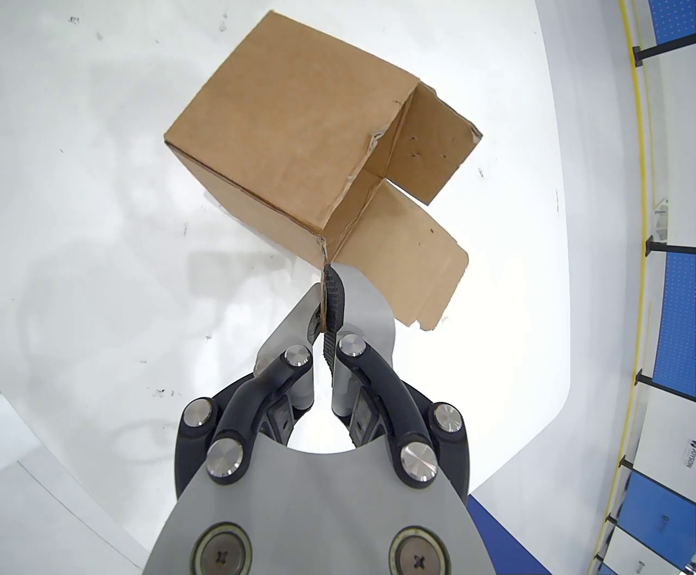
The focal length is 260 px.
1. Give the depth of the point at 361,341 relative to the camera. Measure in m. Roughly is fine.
Around 0.08 m.
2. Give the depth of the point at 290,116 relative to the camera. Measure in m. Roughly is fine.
Around 0.10 m.
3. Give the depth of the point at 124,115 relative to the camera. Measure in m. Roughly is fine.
Around 0.16 m.
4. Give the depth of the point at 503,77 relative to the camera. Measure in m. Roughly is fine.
Around 0.26 m.
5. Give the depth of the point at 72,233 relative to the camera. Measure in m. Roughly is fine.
Around 0.16 m.
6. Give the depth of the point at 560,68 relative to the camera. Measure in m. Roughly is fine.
Around 1.14 m.
